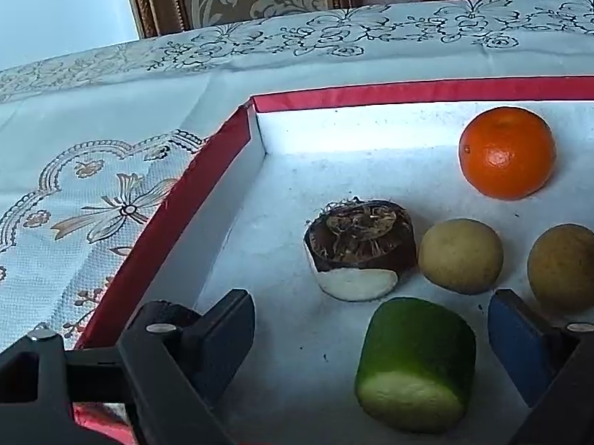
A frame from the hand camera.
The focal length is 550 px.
### If this photo were turned upside down, which would then appear higher in it: the green cucumber chunk or the small tan round fruit at (460, 255)?
the green cucumber chunk

### Assuming x increases rightward, does the green cucumber chunk have a smaller x-coordinate than the image's centre pixel?
no

